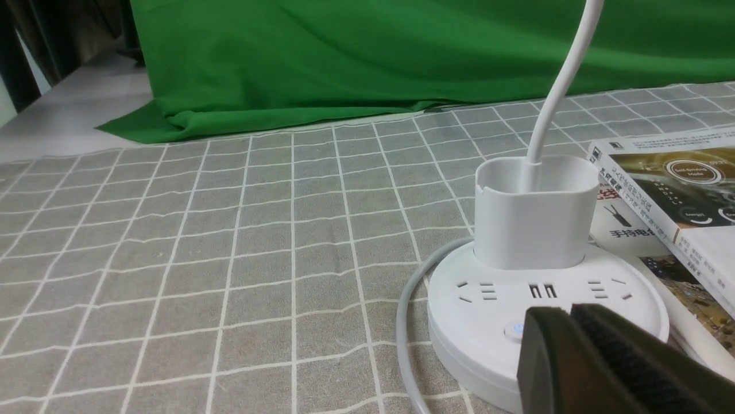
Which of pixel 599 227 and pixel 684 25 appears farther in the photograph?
pixel 684 25

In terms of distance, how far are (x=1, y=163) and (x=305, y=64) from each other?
1.199 ft

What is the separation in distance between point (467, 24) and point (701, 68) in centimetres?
30.0

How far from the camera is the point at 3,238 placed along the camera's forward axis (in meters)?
0.459

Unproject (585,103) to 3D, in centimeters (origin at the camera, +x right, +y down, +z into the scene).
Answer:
(25.1, -12.8, 60.5)

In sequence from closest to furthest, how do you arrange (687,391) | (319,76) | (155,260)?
(687,391) < (155,260) < (319,76)

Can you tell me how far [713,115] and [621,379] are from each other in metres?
0.574

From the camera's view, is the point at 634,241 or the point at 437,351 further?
the point at 634,241

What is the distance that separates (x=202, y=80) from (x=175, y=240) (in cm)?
25.2

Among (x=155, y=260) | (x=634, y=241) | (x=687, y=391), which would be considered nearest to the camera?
(x=687, y=391)

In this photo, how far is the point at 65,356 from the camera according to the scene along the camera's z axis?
334mm

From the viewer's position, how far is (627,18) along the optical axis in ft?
2.022

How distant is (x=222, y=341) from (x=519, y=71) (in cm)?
46.5

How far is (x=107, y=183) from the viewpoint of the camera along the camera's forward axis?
532 millimetres

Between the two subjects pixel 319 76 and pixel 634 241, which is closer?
pixel 634 241

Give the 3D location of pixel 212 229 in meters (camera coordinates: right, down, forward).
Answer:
(-0.134, 0.014, 0.445)

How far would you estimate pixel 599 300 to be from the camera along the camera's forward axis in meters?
0.299

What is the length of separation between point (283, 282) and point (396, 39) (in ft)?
1.117

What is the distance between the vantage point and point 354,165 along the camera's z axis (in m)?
0.523

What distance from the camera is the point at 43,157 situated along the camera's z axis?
1.962ft

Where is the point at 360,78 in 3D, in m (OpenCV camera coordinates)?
(-0.010, -0.161, 0.618)

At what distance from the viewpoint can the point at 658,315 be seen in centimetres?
29.0

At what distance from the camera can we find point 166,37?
58.4cm
